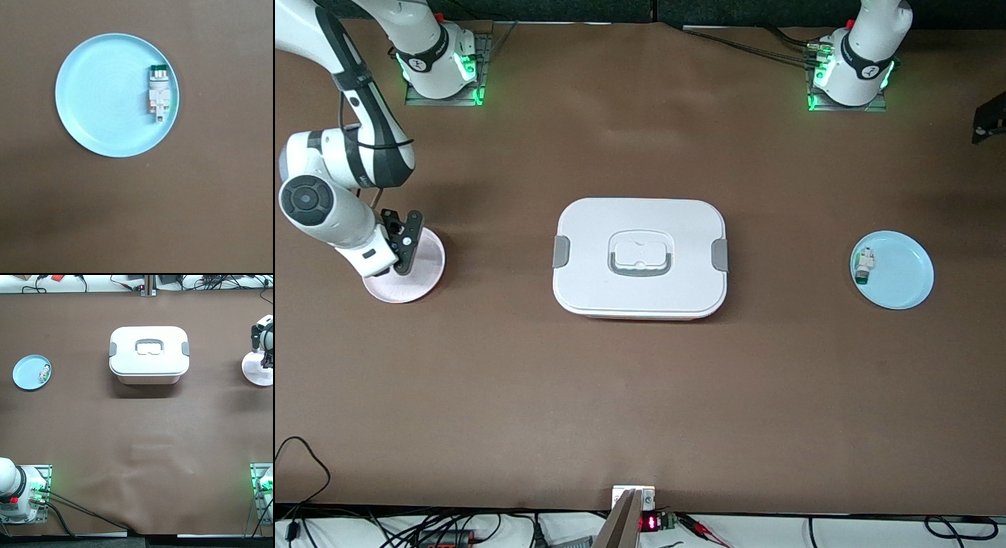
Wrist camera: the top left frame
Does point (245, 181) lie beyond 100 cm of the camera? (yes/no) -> no
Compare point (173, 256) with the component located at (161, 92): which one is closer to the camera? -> the component located at (161, 92)
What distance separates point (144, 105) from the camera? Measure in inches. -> about 22.8 in
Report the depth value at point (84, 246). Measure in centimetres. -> about 64.7 cm
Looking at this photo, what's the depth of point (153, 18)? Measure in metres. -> about 0.550 m
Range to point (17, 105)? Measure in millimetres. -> about 589 mm
